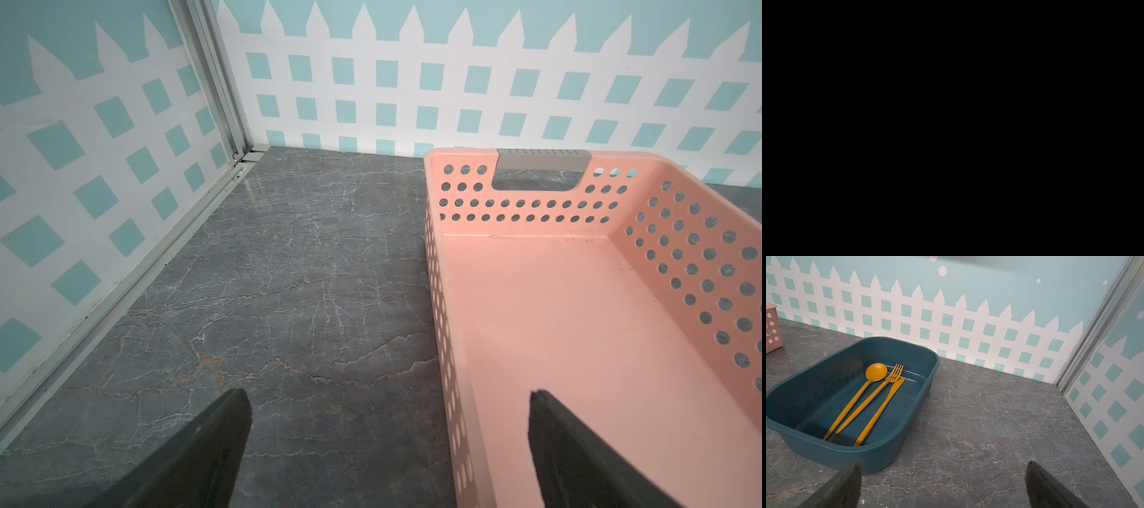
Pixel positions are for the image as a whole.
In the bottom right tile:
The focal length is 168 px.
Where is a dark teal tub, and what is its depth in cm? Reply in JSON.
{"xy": [784, 388], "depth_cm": 20.6}
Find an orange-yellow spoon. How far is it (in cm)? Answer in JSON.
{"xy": [876, 372], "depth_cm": 33.8}
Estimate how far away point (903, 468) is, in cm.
21.3
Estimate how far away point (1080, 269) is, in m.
0.374
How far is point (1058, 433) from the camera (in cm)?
31.5
